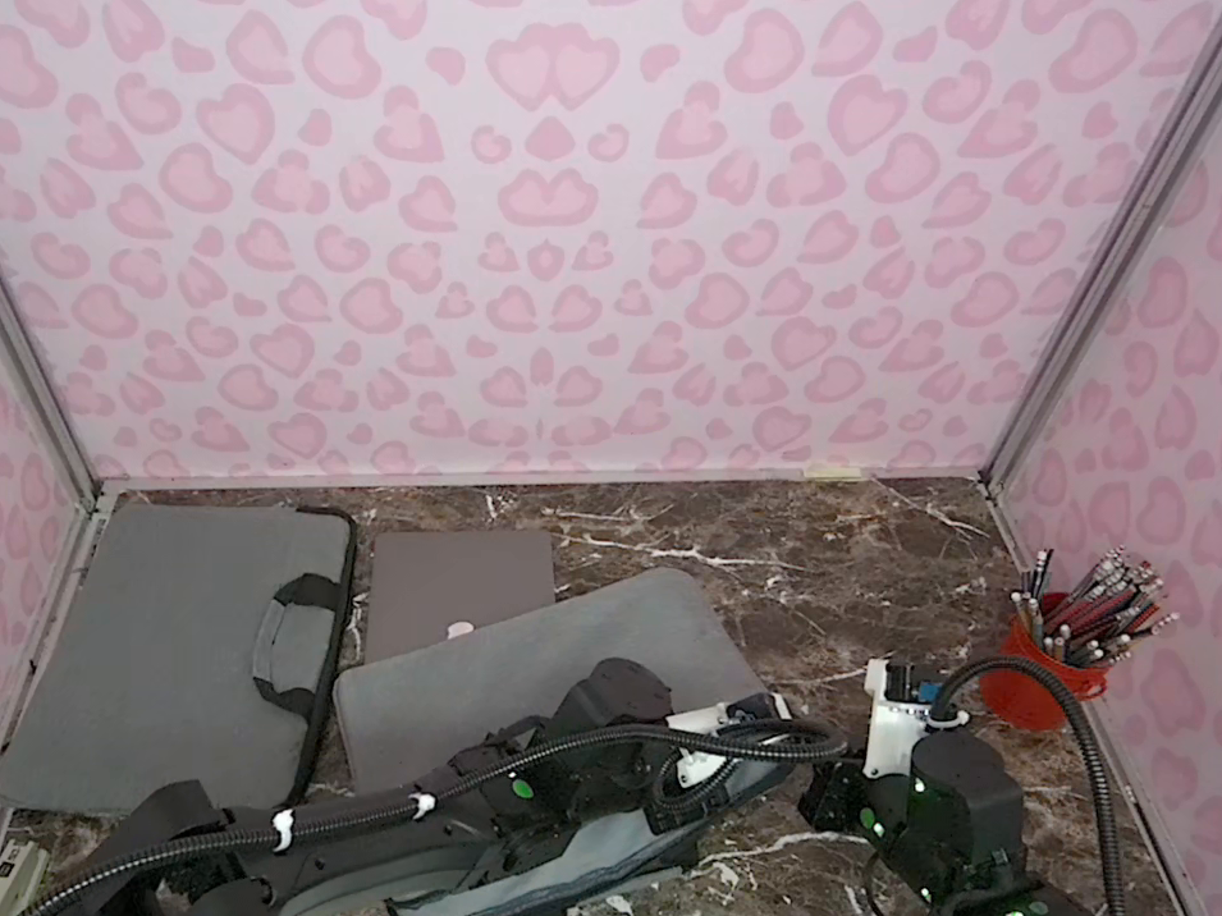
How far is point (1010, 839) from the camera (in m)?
0.623
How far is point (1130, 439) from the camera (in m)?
1.039
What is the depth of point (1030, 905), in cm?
61.4
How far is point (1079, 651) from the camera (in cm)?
91.1
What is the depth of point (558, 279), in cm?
105.8
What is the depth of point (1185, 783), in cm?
96.2
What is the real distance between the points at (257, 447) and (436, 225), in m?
0.392
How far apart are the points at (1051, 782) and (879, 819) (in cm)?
36.8
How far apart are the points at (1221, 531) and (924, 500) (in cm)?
33.7
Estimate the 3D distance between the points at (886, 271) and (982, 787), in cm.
65.1
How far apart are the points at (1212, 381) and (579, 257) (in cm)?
63.0
